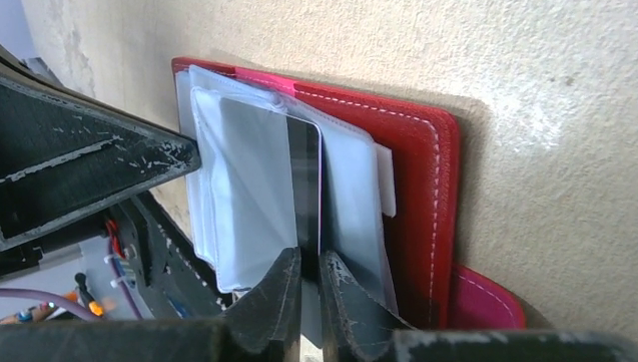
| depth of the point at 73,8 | 0.33 m |
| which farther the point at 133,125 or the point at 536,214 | the point at 133,125 |
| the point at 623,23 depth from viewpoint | 0.07 m |
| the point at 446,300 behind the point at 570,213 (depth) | 0.03 m |
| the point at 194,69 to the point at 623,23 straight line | 0.15 m |
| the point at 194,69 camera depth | 0.18 m |
